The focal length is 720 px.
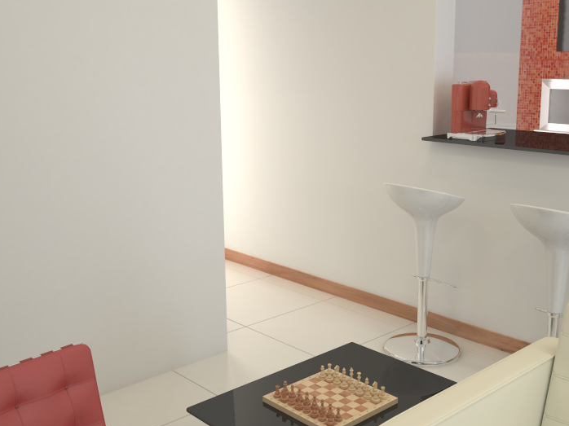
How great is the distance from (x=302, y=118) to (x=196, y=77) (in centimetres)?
148

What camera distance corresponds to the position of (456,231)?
4.32 metres

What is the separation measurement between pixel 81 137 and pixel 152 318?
106cm

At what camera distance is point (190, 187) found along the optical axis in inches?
153

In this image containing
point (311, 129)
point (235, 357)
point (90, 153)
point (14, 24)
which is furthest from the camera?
point (311, 129)

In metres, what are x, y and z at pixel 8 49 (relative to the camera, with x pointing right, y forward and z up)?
(-1.20, 3.13, 0.71)

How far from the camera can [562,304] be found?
3.50 metres

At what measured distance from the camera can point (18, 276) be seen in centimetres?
332

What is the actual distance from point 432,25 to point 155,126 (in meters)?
1.75

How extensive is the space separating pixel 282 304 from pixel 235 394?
2.22 m

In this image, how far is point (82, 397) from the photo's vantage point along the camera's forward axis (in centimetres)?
228

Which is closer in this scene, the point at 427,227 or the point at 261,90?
the point at 427,227

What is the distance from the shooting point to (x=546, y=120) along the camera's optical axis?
6584mm

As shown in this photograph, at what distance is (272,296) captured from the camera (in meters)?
5.19

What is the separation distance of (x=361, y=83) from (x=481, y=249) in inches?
52.4

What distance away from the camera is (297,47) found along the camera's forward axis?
508 centimetres

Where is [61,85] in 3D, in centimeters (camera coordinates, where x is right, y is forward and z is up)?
(-103, 332, 59)

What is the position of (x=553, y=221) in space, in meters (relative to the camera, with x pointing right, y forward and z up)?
(1.21, 3.24, -0.04)

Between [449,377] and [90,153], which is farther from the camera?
[449,377]

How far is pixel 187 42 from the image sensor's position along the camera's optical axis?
373 cm

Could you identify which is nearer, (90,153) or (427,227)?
(90,153)

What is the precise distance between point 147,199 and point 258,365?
3.70ft

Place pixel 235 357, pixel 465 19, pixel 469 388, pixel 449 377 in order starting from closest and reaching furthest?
pixel 469 388
pixel 449 377
pixel 235 357
pixel 465 19
